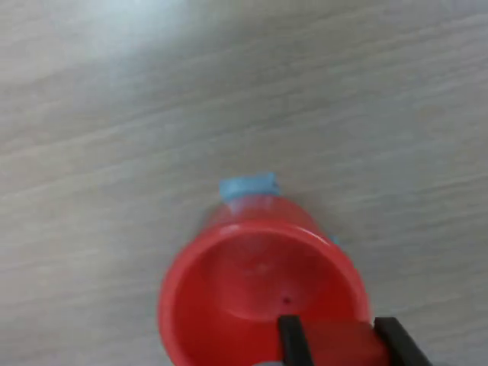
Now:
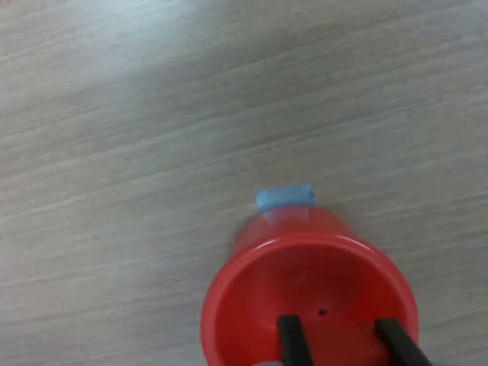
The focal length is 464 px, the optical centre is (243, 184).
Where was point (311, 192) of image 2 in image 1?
[274, 181]
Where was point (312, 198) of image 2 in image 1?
[275, 187]
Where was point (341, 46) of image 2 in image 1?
[301, 37]
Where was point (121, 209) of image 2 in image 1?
[85, 198]
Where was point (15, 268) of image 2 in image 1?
out of view
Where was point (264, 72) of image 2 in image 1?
[226, 62]
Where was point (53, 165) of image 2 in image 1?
[16, 155]
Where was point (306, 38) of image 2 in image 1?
[267, 29]
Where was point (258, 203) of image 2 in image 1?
[221, 193]
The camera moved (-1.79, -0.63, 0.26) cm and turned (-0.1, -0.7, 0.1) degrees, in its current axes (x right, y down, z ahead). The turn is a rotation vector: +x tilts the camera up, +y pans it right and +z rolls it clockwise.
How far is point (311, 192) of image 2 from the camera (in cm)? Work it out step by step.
Match in image 1: (274, 181)
Lens distortion: small
Corrected for the turn = (274, 181) rotated by (0.1, 0.7, -0.1) degrees = (280, 180)
Shift in x = 280 - 311 = -31 px
Pixels from centre = 280 - 243 = 37 px
Depth = (focal length * move right - pixels from centre * move ahead) / shift = (464 * (-1.79) - 37 * 0.26) / (-31) = (-830.56 - 9.62) / (-31) = -840.18 / (-31) = 27.1 cm
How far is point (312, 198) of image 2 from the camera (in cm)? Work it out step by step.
Match in image 1: (275, 187)
Lens distortion: small
Corrected for the turn = (275, 187) rotated by (0.1, 0.7, -0.1) degrees = (281, 186)
Shift in x = 281 - 312 = -31 px
Pixels from centre = 281 - 243 = 38 px
Depth = (focal length * move right - pixels from centre * move ahead) / shift = (464 * (-1.79) - 38 * 0.26) / (-31) = (-830.56 - 9.88) / (-31) = -840.44 / (-31) = 27.1 cm
